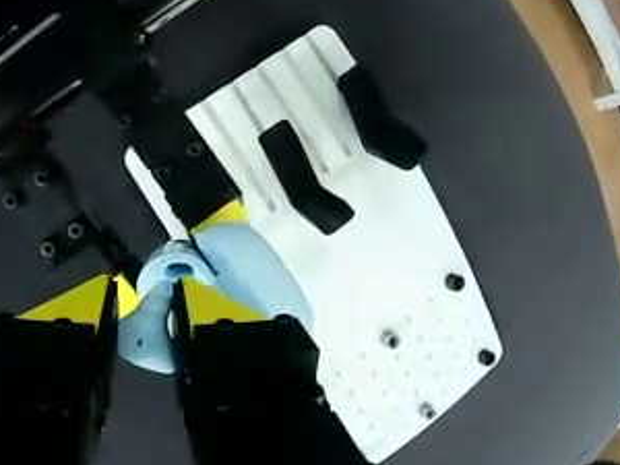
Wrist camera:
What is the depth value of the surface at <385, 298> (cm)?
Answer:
29.3 cm
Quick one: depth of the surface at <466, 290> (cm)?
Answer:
31.4 cm
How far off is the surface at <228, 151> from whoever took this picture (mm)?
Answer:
251 mm
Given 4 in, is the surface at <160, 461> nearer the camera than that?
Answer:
No
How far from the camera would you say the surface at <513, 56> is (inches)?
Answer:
12.8 in
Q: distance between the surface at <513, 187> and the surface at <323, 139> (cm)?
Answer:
17.5 cm
